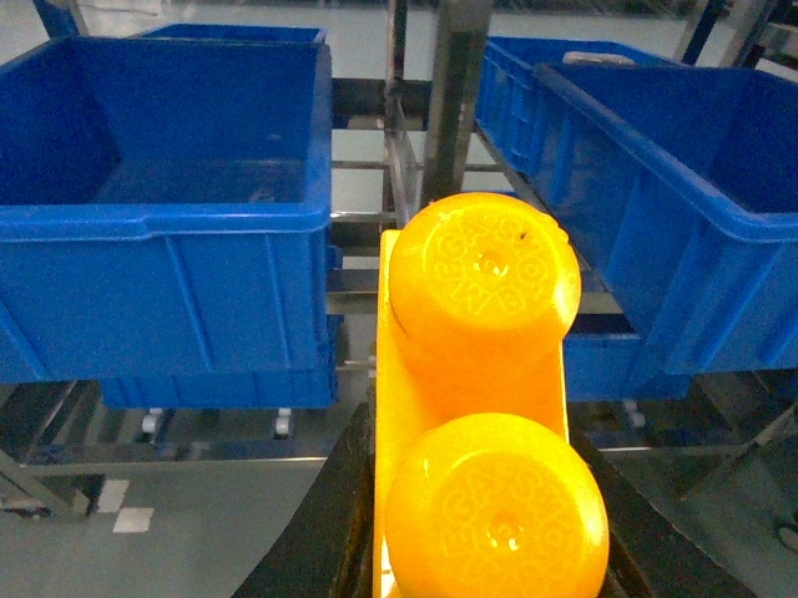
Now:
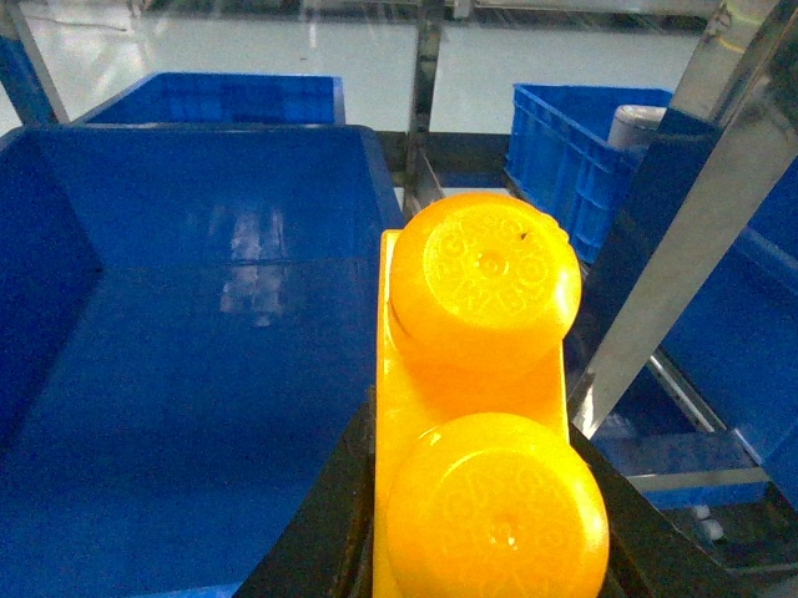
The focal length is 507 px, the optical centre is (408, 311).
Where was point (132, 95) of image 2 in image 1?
[150, 35]
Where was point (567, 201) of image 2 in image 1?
[507, 125]
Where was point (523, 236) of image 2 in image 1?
moved
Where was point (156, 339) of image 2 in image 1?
[159, 201]
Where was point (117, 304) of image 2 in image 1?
[131, 181]
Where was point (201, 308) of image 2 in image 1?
[195, 185]
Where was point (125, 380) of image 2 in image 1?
hidden
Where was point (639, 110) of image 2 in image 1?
[581, 54]
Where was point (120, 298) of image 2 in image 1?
[134, 177]
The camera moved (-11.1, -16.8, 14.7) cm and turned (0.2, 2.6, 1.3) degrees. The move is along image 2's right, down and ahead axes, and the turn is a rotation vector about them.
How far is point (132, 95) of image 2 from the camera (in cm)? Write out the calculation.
Match in image 1: (150, 35)
Lens distortion: small
Without the rotation = (150, 35) rotated by (-0.2, -2.6, -1.3) degrees = (114, 37)
Shift in y = 37 − 95 = -58 px
Pixels from centre = 37 − 311 = -274 px
Depth = (focal length × move down − pixels from centre × move ahead) / shift = (507 × (-16.8) − (-274) × 14.7) / (-58) = (-8517.6 − (-4027.8)) / (-58) = -4489.8 / (-58) = 77.4 cm
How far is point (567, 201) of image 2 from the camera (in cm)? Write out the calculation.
Match in image 1: (507, 125)
Lens distortion: small
Without the rotation = (507, 125) rotated by (-0.2, -2.6, -1.3) degrees = (479, 126)
Shift in x = 479 − 567 = -88 px
Pixels from centre = 479 − 408 = 71 px
Depth = (focal length × move right − pixels from centre × move ahead) / shift = (507 × (-11.1) − 71 × 14.7) / (-88) = (-5627.7 − 1043.7) / (-88) = -6671.4 / (-88) = 75.8 cm
